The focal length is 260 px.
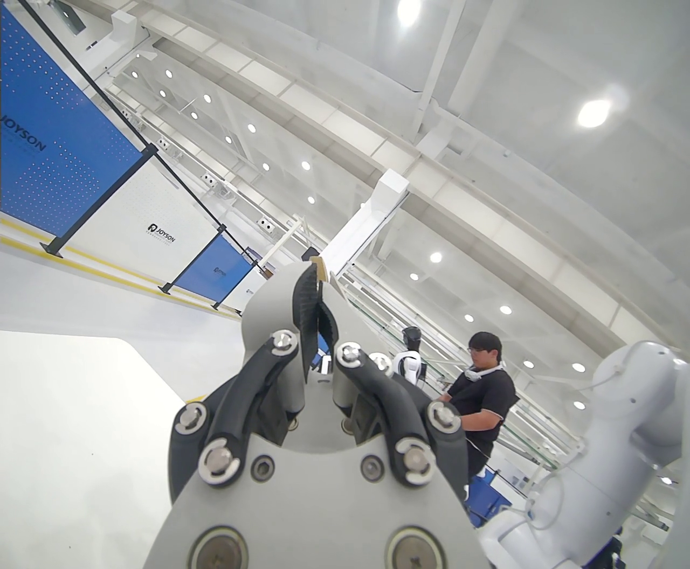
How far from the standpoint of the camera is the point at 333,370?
104mm

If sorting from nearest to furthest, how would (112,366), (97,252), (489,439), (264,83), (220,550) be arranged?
(220,550) → (112,366) → (489,439) → (97,252) → (264,83)

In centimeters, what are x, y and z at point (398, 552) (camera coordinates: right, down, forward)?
(1.6, 5.8, 5.3)

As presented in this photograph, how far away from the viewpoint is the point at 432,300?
7538 millimetres

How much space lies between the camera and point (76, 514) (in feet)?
0.789

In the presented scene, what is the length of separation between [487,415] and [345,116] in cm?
666.0

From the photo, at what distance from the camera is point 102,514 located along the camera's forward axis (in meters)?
0.262

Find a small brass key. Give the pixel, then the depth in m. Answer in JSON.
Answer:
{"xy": [318, 268], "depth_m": 0.143}

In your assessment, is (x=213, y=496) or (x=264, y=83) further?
(x=264, y=83)

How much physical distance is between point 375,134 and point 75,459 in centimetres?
681.9

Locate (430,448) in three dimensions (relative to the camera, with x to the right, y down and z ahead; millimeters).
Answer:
(31, 47, 73)

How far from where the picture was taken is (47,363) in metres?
0.361

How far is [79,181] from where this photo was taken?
170.4 centimetres

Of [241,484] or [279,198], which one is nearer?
[241,484]

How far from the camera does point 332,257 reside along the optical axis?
5883mm

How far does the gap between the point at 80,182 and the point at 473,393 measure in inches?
115.03

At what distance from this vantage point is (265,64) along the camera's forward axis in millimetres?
6266
